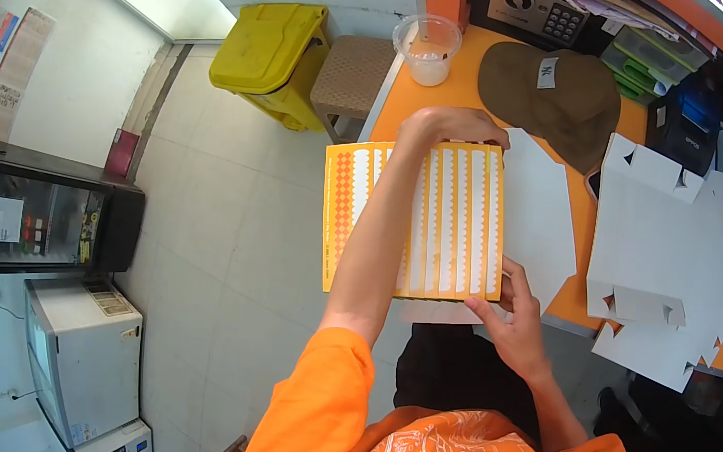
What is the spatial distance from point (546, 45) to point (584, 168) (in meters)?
0.220

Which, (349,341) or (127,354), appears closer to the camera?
(349,341)

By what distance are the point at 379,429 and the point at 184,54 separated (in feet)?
8.219

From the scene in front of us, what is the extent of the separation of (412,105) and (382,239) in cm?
26.8

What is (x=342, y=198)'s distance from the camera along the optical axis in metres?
0.359

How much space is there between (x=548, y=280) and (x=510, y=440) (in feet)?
0.742

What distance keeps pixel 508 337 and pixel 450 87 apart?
1.229ft

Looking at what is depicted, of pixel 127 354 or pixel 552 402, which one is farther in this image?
pixel 127 354

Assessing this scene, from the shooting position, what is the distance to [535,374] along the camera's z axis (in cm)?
26.9

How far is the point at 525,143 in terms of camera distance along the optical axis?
1.359 ft

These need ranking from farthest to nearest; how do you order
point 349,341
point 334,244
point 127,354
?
point 127,354, point 334,244, point 349,341

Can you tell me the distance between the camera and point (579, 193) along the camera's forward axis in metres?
0.392

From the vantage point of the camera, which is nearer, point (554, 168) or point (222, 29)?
point (554, 168)

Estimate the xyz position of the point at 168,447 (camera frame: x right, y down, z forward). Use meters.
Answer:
(-1.564, 1.635, 1.639)

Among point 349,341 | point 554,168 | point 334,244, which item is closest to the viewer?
point 349,341

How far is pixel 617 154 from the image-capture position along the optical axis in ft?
1.130

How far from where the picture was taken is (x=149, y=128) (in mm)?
1814

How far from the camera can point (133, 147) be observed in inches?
73.29

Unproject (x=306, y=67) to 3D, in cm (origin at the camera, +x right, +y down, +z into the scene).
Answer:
(-21.2, -56.5, 103.1)

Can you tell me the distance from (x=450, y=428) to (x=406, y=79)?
491 millimetres

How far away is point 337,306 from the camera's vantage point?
0.939 ft

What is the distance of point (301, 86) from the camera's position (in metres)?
1.035

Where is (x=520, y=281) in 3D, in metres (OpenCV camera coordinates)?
(0.156, 0.055, 0.282)
